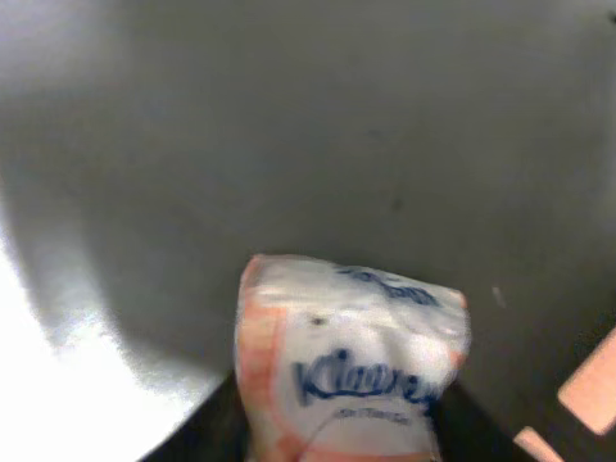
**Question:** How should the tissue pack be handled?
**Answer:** Grip it gently by its sides, since a soft pack can be crushed easily.

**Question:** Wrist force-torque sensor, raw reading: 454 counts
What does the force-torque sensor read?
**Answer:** The force-torque sensor reads 454 counts.

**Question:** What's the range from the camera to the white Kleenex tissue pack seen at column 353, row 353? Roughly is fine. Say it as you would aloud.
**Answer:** sixty-nine millimetres

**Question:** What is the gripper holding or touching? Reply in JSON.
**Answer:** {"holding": null, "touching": null, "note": "no clear contact with any object is visible"}

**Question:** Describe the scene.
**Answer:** A white and orange Kleenex pack with blue lettering is at the bottom of a blurry close-up view. Behind it is a dark grey surface, with a bright white area at the lower left. Two small orange-pink pieces show at the lower right edge.

